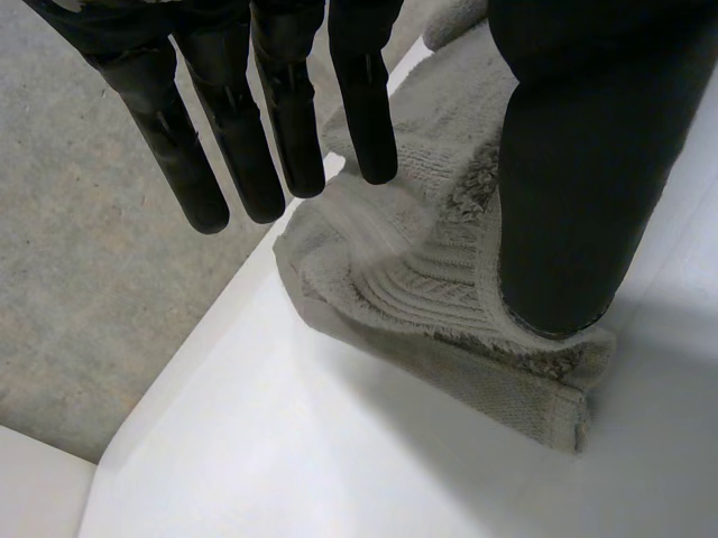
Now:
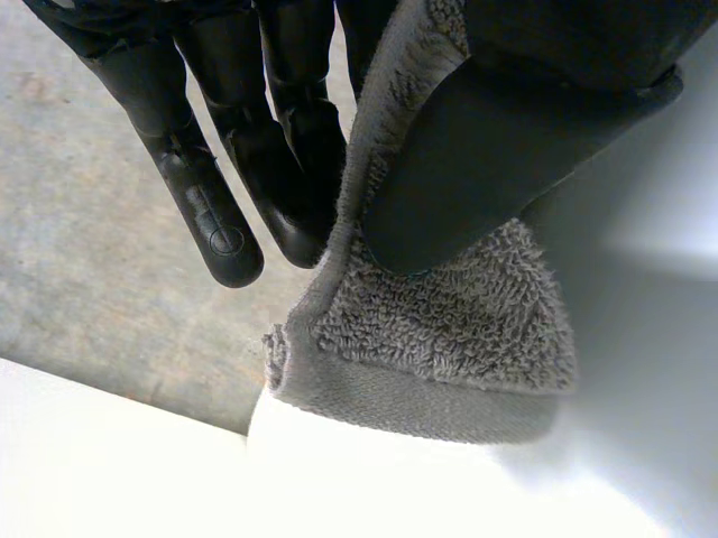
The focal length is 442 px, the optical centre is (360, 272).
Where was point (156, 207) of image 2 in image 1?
[44, 199]
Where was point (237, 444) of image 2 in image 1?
[82, 473]
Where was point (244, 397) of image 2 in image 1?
[105, 420]
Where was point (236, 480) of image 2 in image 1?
[64, 517]
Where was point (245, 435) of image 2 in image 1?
[95, 464]
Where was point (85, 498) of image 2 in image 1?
out of view
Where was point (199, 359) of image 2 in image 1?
[59, 371]
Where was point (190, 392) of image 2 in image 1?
[40, 408]
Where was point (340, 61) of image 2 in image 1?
hidden
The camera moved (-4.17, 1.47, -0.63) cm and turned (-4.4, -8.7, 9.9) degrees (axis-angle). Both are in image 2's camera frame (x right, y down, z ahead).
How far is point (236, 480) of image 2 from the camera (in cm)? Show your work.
In image 1: (64, 517)
Lens distortion: small
Without the rotation = (64, 517) rotated by (4.4, 8.7, -9.9) degrees = (199, 494)
Disparity in x = 199 − 236 = -37 px
Pixels from centre = 199 − 360 = -161 px
Depth = (focal length × move right − pixels from centre × move ahead) ÷ disparity = (442 × (-4.17) − (-161) × (-0.63)) ÷ (-37) = (-1843.14 − 101.43) ÷ (-37) = -1944.57 ÷ (-37) = 52.6 cm
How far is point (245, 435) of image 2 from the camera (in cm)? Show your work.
In image 1: (95, 464)
Lens distortion: small
Without the rotation = (95, 464) rotated by (4.4, 8.7, -9.9) degrees = (215, 446)
Disparity in x = 215 − 245 = -30 px
Pixels from centre = 215 − 360 = -145 px
Depth = (focal length × move right − pixels from centre × move ahead) ÷ disparity = (442 × (-4.17) − (-145) × (-0.63)) ÷ (-30) = (-1843.14 − 91.35) ÷ (-30) = -1934.49 ÷ (-30) = 64.5 cm
